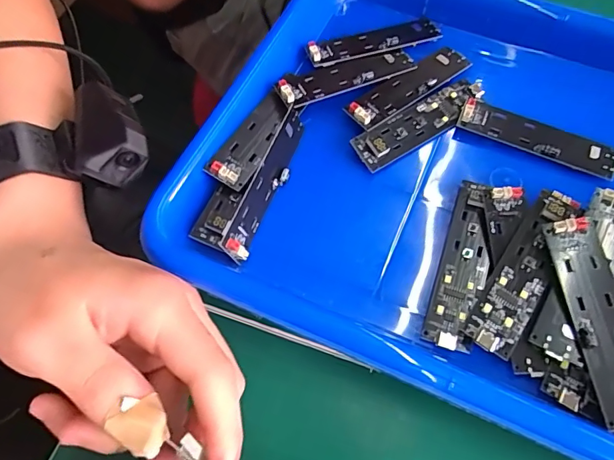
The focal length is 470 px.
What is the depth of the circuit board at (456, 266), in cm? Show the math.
Edges: (485, 185), (442, 347)
True size ≈ 8.6 cm
Size in the image = sqrt((485 - 442)^2 + (347 - 185)^2) = 168 px
Depth = focal length * true size / size in the image = 470 * 8.6 / 168 = 24.1 cm
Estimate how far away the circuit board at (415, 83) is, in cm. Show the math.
Edges: (352, 119), (462, 55)
True size ≈ 7.9 cm
Size in the image = sqrt((462 - 352)^2 + (119 - 55)^2) = 127 px
Depth = focal length * true size / size in the image = 470 * 7.9 / 127 = 29.2 cm
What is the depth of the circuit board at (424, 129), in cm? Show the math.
Edges: (358, 158), (481, 88)
True size ≈ 8.5 cm
Size in the image = sqrt((481 - 358)^2 + (158 - 88)^2) = 142 px
Depth = focal length * true size / size in the image = 470 * 8.5 / 142 = 28.1 cm
